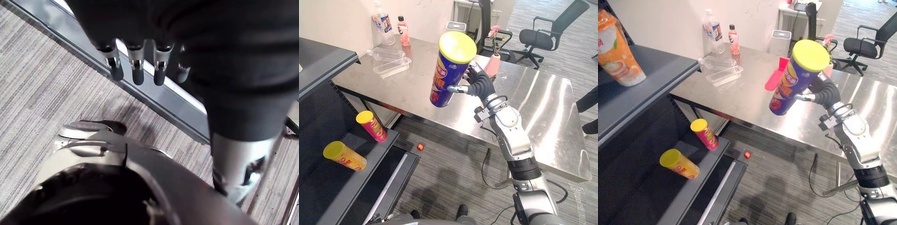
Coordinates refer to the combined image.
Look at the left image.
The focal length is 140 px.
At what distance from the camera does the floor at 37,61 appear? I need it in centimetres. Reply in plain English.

Relative to the camera, the floor at 37,61 sits at a depth of 52.2 cm.

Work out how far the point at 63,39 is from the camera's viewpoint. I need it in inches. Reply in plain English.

Looking through the camera, the point at 63,39 is about 16.8 in away.

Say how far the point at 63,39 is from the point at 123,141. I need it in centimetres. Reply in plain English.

Straight-line distance, the point at 63,39 to the point at 123,141: 43.7 cm.

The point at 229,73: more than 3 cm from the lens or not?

Yep

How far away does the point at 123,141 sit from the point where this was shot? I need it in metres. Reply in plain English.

In this image, the depth of the point at 123,141 is roughly 0.165 m.

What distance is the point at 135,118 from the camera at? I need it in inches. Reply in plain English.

The distance from the camera to the point at 135,118 is 23.4 in.

